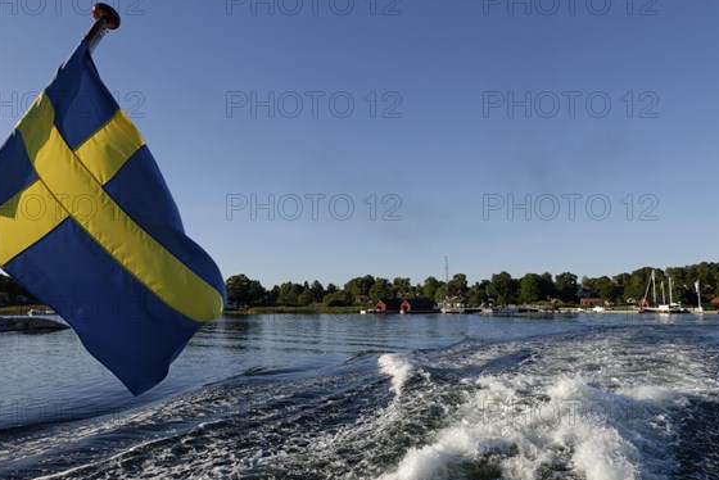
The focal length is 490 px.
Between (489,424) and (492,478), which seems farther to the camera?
(489,424)

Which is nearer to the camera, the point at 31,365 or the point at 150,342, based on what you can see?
the point at 150,342

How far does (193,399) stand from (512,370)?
1003 cm

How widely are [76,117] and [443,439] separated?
692 centimetres

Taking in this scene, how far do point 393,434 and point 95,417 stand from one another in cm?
766

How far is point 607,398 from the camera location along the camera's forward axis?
995cm

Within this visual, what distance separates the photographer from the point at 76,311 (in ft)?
17.2

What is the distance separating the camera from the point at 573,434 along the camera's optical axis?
748 centimetres

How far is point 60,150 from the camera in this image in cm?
556

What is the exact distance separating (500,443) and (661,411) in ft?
14.4

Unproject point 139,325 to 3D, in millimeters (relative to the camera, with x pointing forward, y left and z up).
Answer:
(5250, 2382, -926)

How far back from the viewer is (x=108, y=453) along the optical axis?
8.29m

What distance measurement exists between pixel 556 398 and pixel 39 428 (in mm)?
11112

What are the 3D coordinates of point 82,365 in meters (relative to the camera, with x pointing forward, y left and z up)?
(22.36, 12.78, -5.79)

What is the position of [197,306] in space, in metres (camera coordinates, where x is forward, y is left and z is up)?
(5.41, 1.81, -0.74)

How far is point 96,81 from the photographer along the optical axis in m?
5.64

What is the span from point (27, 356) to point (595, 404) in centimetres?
2982

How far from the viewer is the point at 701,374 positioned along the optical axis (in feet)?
46.3

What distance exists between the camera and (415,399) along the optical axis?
11.4 m

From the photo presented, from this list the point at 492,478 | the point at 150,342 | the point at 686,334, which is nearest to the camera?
the point at 150,342

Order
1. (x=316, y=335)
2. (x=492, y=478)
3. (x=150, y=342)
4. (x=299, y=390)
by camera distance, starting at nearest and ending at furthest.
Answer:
(x=150, y=342)
(x=492, y=478)
(x=299, y=390)
(x=316, y=335)

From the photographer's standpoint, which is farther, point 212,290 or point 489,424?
point 489,424

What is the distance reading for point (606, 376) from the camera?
45.2ft
